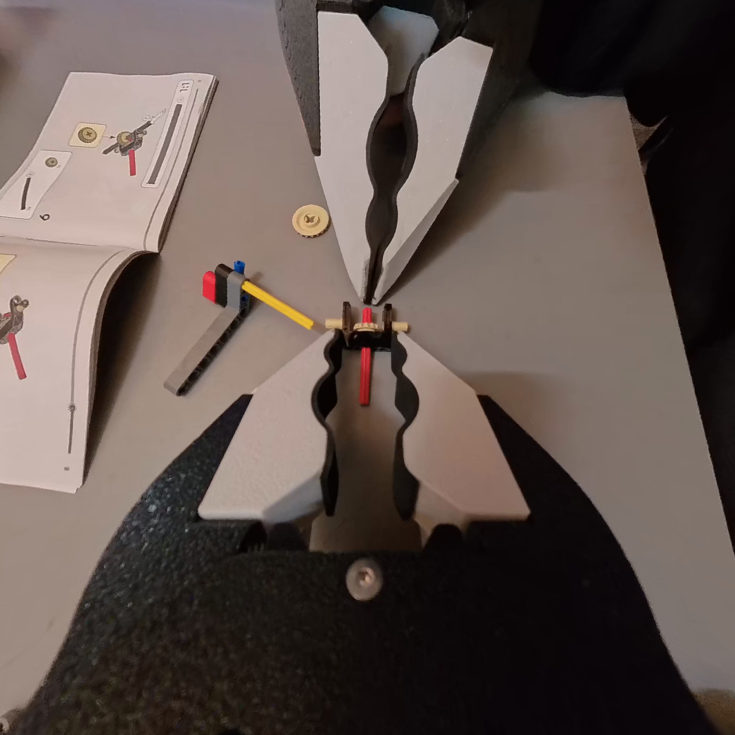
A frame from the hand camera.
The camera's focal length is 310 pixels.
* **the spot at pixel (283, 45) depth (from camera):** 11 cm.
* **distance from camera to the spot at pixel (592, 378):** 15 cm.
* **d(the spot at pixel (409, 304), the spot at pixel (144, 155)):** 19 cm.
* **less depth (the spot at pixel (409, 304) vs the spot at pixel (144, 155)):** The spot at pixel (409, 304).
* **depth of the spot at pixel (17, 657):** 12 cm.
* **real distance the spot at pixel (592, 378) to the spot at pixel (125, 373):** 23 cm.
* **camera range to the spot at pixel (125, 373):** 16 cm.
